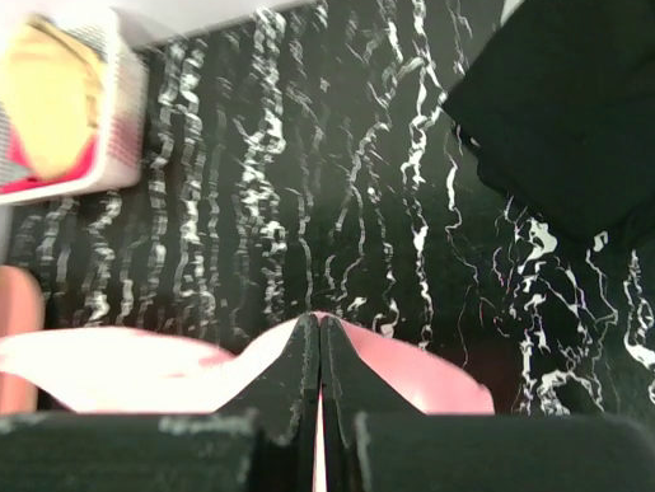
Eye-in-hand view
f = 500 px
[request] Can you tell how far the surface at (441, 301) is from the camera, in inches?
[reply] About 21.0 inches
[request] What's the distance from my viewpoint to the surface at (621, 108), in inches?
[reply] About 17.8 inches
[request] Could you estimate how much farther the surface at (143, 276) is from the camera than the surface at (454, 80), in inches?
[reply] About 5.2 inches
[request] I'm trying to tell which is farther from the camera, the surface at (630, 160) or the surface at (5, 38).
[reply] The surface at (5, 38)
